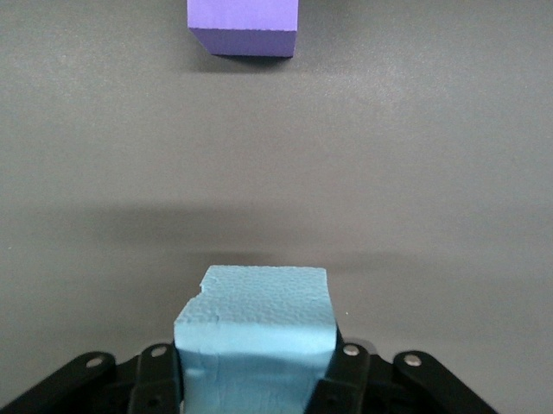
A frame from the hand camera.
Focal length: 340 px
Depth of the spot at pixel (79,390) from the viewer? [cm] Reply in plain English. It's about 9.6 cm away.
is the spot at pixel (487,108) closer than 50 cm to the camera
True or false? true
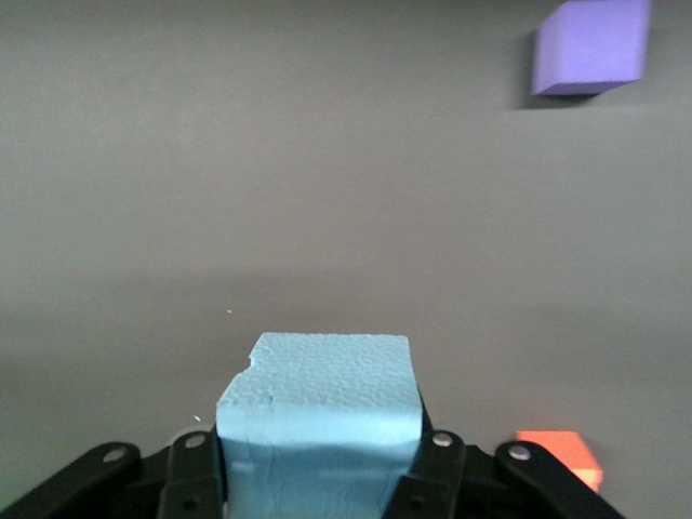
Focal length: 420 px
Depth of the spot at pixel (194,135) from the viewer? [cm] Reply in plain English. It's about 43.6 cm away.
is the spot at pixel (127,37) closer than 20 cm to the camera
True or false? false
